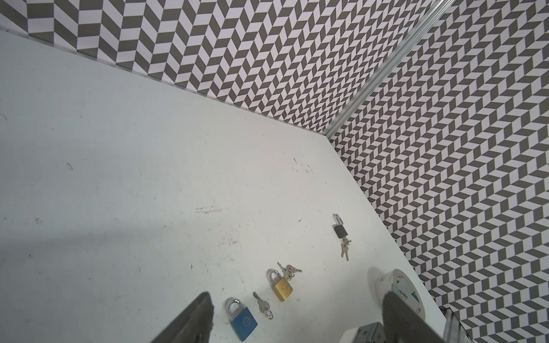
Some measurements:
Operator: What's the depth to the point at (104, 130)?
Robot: Maybe 31.7 cm.
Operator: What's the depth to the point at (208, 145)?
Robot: Maybe 41.8 cm.
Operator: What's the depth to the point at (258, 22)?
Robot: Maybe 47.6 cm.
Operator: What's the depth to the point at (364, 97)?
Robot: Maybe 79.6 cm.
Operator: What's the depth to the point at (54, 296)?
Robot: Maybe 18.8 cm.
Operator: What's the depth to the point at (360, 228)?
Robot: Maybe 55.9 cm.
